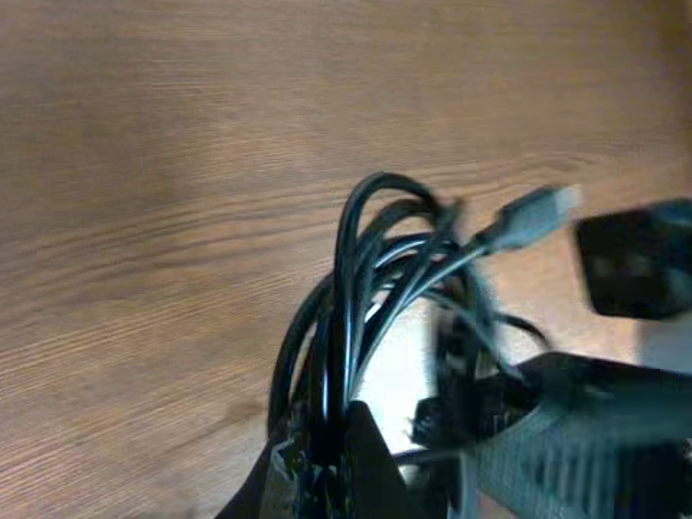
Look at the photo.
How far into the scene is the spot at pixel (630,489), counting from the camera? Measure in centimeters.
Roughly 14.3 cm
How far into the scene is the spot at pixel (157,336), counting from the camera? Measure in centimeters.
Roughly 25.8 cm
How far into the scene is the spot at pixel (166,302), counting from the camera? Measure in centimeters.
Roughly 26.3 cm
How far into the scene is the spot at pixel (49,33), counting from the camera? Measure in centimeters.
Roughly 24.4 cm
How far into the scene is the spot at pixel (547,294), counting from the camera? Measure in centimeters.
Roughly 45.4 cm
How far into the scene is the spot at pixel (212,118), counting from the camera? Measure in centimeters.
Roughly 28.8 cm
